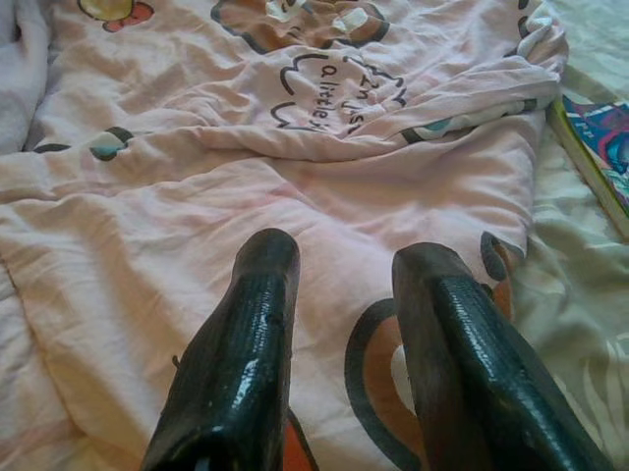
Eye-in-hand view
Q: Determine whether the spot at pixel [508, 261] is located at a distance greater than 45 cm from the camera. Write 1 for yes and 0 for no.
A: 0
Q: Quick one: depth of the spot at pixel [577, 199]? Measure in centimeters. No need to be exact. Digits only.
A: 30
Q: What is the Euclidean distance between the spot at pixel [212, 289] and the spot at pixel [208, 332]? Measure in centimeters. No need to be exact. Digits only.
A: 17
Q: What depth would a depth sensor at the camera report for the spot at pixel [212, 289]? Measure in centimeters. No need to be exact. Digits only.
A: 23
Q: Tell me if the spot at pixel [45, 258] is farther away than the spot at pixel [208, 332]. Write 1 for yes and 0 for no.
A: 1
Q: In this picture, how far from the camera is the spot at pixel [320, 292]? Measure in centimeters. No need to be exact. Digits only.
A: 22
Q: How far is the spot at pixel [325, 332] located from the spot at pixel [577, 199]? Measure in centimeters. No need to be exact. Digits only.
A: 22
